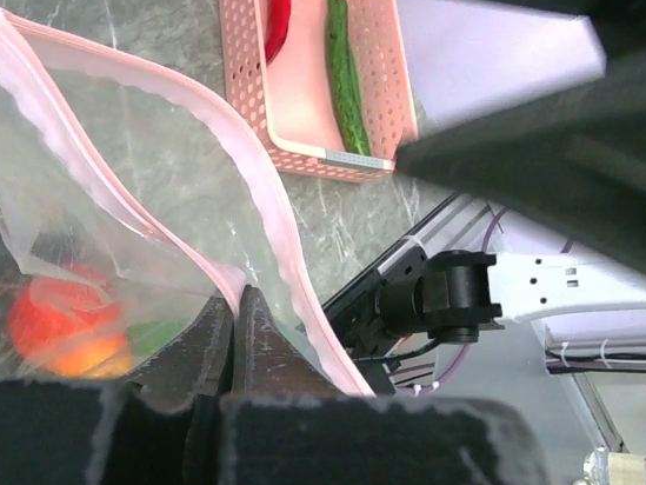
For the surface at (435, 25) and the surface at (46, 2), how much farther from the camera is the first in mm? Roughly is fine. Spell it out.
two hundred eighty-five millimetres
